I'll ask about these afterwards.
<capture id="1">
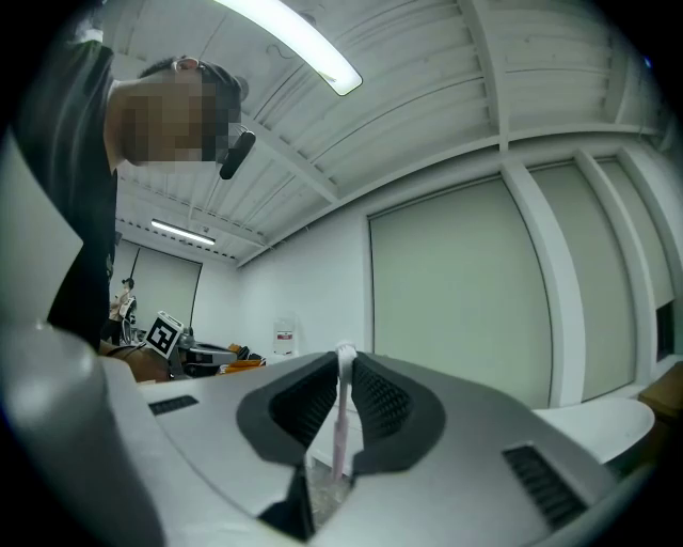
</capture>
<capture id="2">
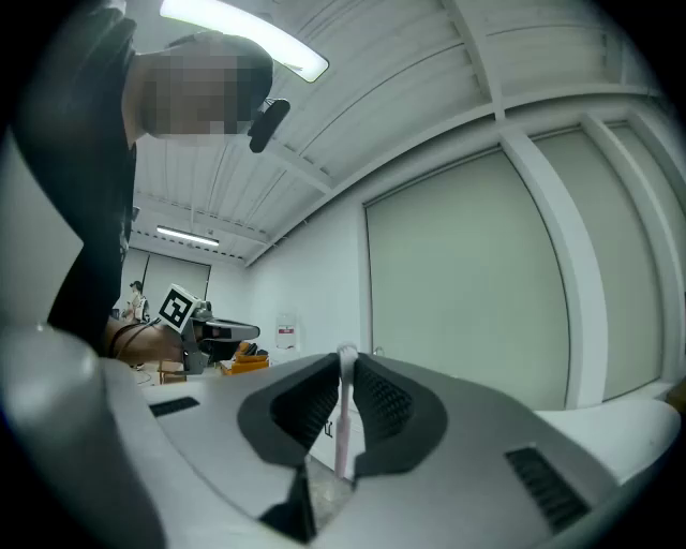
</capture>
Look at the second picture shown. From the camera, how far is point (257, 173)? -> 5.4 feet.
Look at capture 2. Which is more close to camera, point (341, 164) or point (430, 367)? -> Point (430, 367).
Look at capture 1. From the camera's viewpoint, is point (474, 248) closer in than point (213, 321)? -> Yes.
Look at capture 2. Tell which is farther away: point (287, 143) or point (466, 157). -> Point (287, 143).
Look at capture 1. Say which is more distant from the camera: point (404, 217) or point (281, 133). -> Point (404, 217).
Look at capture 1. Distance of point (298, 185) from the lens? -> 6.0 feet.
